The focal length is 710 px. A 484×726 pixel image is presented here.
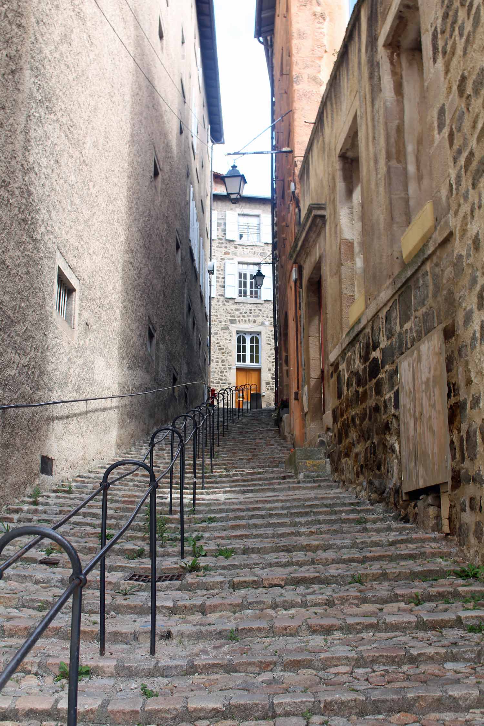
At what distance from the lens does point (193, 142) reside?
1933cm

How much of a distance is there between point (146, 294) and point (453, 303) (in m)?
7.86

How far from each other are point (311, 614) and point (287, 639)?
11.7 inches

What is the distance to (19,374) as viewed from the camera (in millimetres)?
6164

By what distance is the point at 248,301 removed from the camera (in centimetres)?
2725

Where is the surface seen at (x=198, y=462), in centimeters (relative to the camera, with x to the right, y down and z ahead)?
(-55, 125, 886)

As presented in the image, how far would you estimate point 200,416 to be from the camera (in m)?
8.09

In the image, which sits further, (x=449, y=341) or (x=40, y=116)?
(x=40, y=116)

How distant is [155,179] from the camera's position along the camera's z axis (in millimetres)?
13125

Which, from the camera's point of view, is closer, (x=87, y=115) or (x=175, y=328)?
(x=87, y=115)

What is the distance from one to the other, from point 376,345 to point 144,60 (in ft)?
26.1

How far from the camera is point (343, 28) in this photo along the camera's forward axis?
12828 mm

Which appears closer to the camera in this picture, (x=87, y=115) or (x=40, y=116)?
(x=40, y=116)

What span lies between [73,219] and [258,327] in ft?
64.4

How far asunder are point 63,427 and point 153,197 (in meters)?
6.30

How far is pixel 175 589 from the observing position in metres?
4.18

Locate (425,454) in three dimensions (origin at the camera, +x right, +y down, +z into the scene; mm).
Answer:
(1249, 625, 4816)

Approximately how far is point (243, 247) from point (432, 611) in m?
25.1

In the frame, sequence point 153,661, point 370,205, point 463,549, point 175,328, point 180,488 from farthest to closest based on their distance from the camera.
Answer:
1. point 175,328
2. point 370,205
3. point 180,488
4. point 463,549
5. point 153,661

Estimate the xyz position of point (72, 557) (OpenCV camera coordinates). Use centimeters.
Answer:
(-54, 62, 224)

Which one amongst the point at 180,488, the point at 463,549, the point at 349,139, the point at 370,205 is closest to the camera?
the point at 463,549

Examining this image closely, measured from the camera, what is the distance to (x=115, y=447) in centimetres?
941

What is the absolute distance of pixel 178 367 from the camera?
51.5ft
